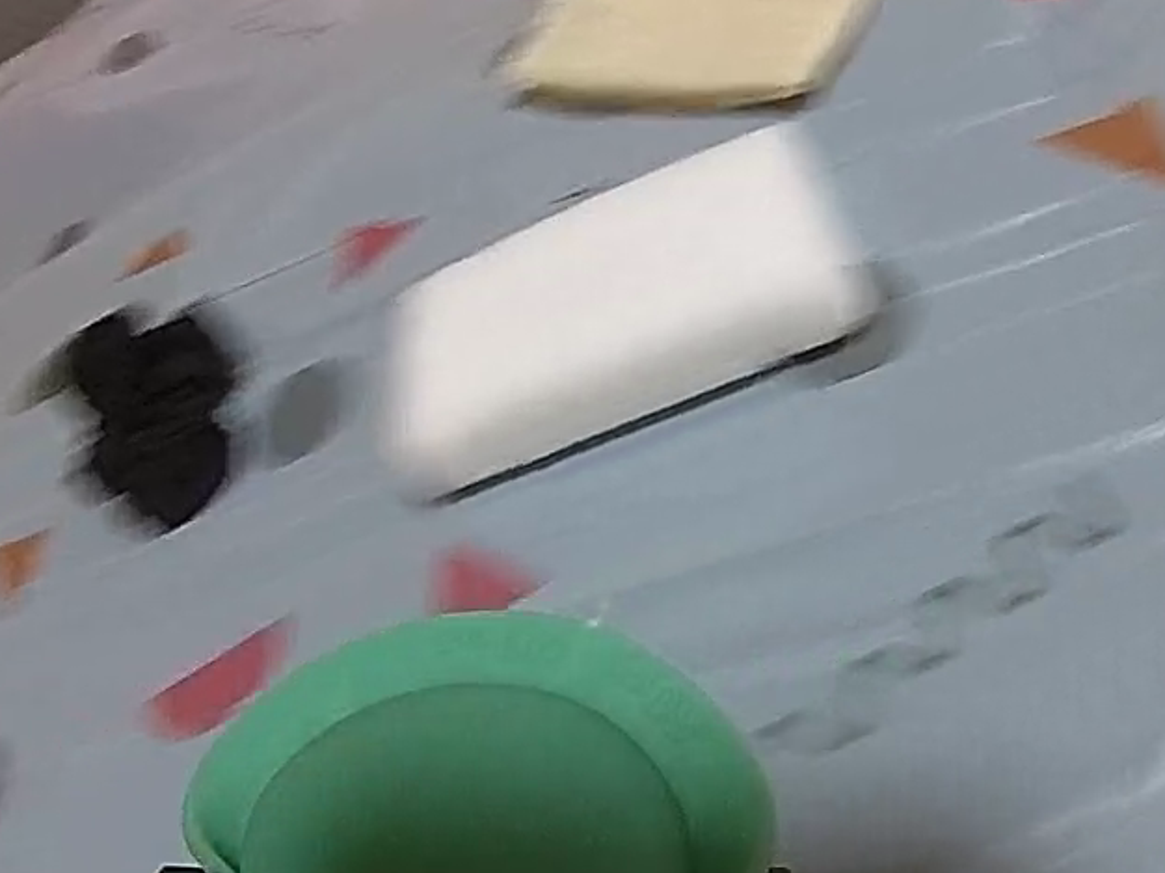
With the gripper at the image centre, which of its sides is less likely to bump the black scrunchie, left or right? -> Right.
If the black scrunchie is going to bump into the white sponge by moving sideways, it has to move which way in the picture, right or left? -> Right.
